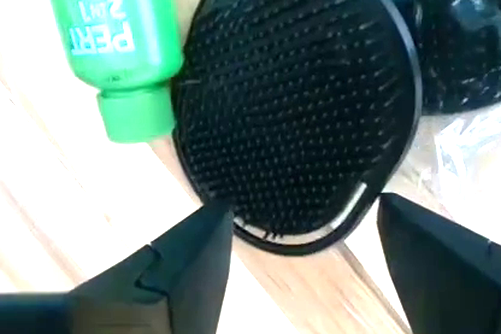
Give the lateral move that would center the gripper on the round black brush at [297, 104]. Left 0.2 in.
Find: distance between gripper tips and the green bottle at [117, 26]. ~2.9 in.
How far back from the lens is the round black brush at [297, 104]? ~4.1 in.
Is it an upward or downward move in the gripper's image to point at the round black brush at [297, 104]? Up.
